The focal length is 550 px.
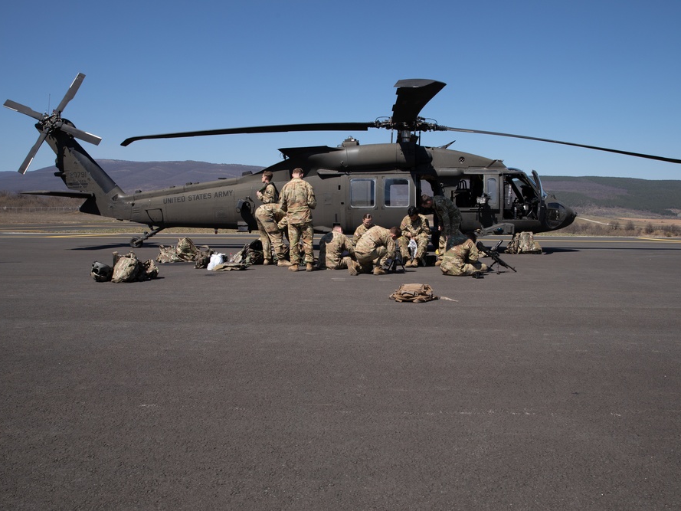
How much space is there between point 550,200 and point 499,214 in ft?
6.56

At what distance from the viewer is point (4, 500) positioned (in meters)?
2.58

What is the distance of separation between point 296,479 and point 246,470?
0.28 meters

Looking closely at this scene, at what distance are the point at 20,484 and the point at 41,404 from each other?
1.12 meters

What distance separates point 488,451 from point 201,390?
211 cm

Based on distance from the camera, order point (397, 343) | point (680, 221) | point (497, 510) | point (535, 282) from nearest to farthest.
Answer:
point (497, 510) → point (397, 343) → point (535, 282) → point (680, 221)

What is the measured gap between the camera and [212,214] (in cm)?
1558

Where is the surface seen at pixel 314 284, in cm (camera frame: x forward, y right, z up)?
(929, -44, -49)

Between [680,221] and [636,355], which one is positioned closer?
[636,355]

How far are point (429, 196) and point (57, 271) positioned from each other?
8.86 m

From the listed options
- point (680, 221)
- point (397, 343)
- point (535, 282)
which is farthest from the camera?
point (680, 221)

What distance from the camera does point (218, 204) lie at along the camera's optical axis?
50.8 ft

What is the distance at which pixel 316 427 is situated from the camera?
3.40 m

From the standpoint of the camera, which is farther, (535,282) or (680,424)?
(535,282)

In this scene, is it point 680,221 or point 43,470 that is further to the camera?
point 680,221

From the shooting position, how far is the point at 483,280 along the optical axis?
9.95 metres

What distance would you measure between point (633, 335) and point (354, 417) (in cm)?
374

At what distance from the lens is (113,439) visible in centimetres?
322

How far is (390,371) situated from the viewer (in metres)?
4.51

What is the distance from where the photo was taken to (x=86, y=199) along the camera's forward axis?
1721 cm

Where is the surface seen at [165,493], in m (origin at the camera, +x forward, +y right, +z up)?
(2.64, -0.85, -1.16)

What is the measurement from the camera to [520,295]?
830cm

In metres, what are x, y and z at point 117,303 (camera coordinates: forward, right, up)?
(7.39, -3.03, -0.65)
